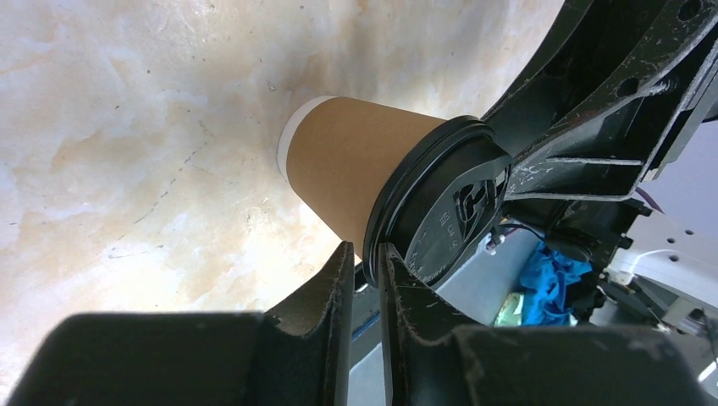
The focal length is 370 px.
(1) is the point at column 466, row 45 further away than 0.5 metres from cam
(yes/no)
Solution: no
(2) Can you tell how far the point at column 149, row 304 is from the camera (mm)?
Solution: 192 millimetres from the camera.
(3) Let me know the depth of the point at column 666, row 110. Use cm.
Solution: It's roughly 17 centimetres from the lens.
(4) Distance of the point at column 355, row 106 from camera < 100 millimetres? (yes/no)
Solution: no
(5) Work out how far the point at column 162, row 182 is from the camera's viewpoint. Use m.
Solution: The camera is 0.17 metres from the point at column 162, row 182.
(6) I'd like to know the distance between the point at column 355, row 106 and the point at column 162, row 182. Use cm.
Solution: Around 10 centimetres, point to point.
